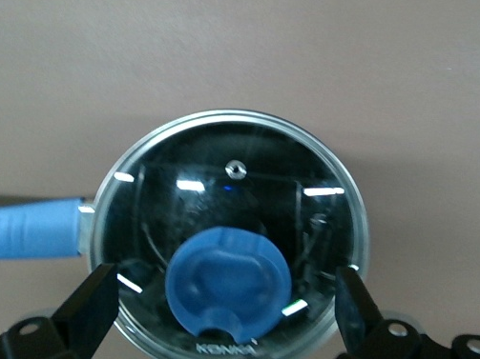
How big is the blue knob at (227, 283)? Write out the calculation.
True span ≈ 6.3 cm
Edges: (165, 273), (290, 294)
Span in the image = √((290 − 165)² + (294 − 273)²) = 127 px
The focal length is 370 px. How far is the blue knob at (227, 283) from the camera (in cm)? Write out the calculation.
Depth = focal length × true span / span in the image = 370 × 6.3 / 127 = 18.4 cm
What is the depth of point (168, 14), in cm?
29.6
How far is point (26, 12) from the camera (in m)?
0.290
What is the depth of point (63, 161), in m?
0.304
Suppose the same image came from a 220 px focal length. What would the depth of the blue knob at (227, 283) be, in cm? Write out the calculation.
Depth = focal length × true span / span in the image = 220 × 6.3 / 127 = 10.9 cm
